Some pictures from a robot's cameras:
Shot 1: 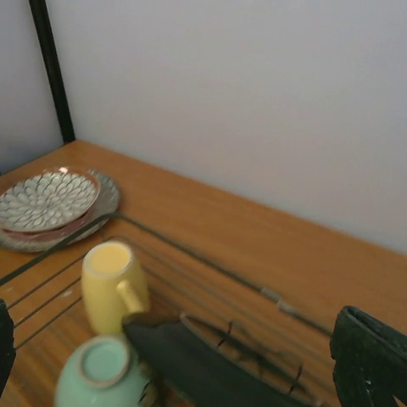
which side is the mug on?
left
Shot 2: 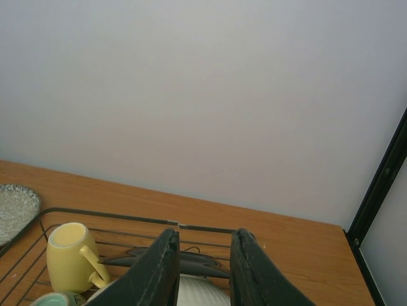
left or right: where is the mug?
left
